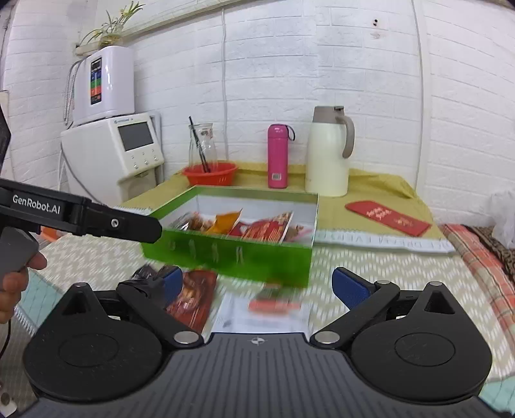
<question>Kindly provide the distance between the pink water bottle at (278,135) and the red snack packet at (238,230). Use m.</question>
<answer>Roughly 0.386 metres.</answer>
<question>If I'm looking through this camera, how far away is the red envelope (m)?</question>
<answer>Roughly 0.541 metres.</answer>
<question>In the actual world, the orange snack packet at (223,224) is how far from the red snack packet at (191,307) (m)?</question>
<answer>Roughly 0.157 metres.</answer>
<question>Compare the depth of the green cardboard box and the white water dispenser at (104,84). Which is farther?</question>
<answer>The white water dispenser sits farther back.</answer>
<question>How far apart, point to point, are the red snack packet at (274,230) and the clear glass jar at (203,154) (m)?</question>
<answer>approx 0.467 metres</answer>
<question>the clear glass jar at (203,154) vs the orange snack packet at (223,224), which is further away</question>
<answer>My answer is the clear glass jar.</answer>
